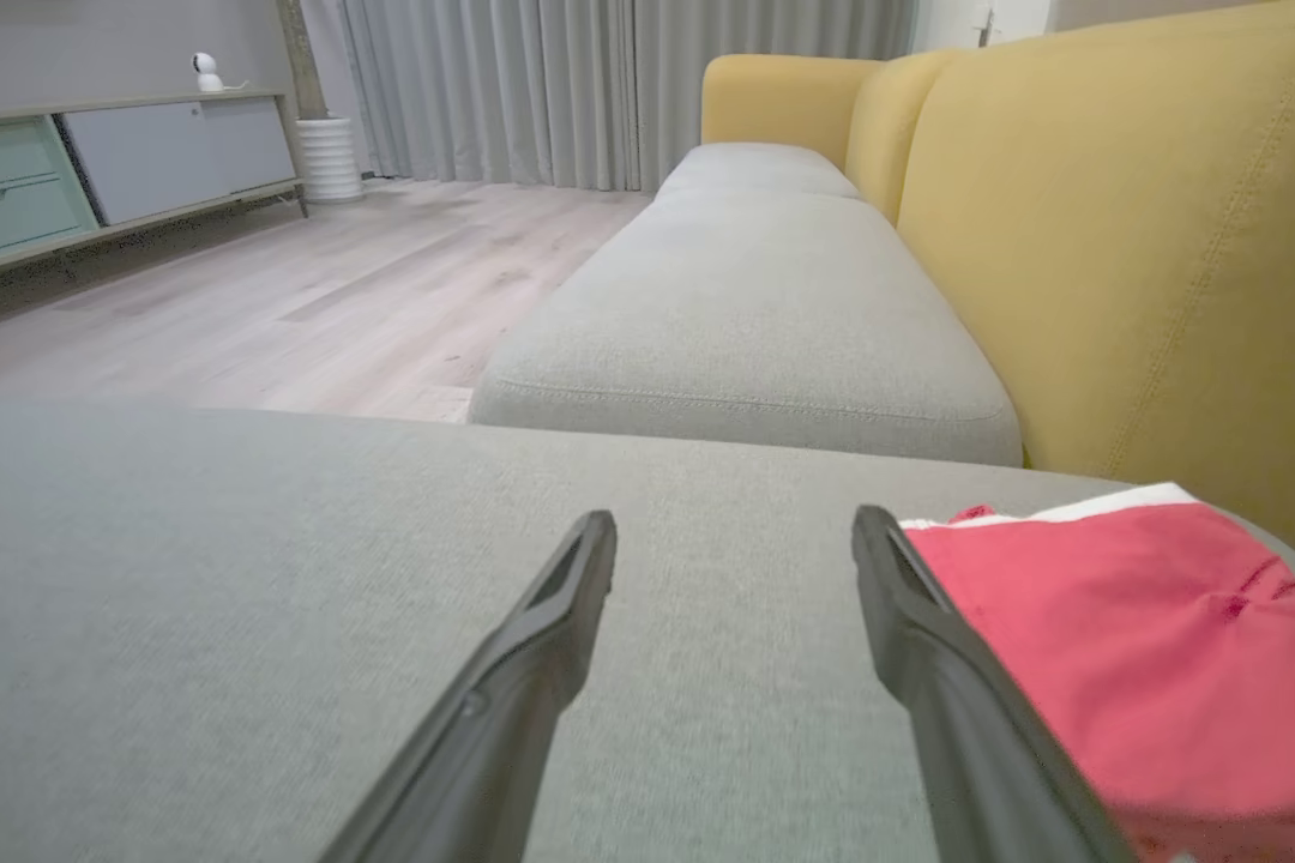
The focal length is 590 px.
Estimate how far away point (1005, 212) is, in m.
0.744
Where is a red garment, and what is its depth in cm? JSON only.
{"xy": [1168, 670], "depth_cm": 18.5}
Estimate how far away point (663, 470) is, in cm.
36.8
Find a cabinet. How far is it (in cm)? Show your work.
Pixel: (102, 168)
Endpoints: (168, 103), (192, 206)
Size in pixels = √((192 - 168)² + (206 - 103)²) = 106 px
Physical size ≈ 32.6 cm
Distance = focal length × physical size / size in pixels = 590 × 32.6 / 106 = 181.5 cm
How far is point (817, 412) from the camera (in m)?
0.544
